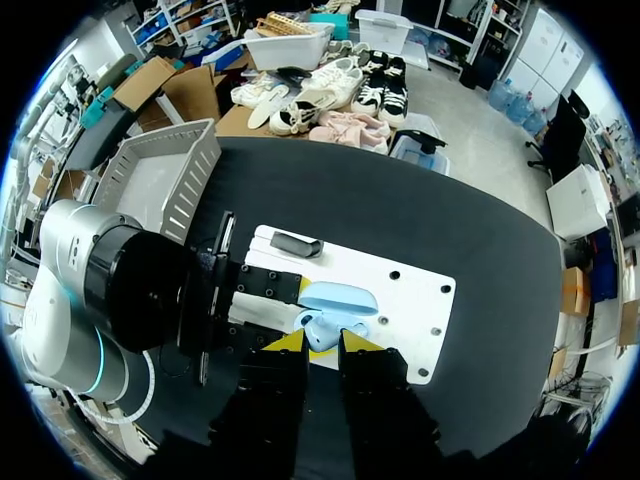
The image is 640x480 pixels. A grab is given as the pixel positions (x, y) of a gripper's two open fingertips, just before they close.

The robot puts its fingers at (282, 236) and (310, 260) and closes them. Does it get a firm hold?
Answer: No

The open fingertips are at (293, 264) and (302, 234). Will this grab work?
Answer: Yes

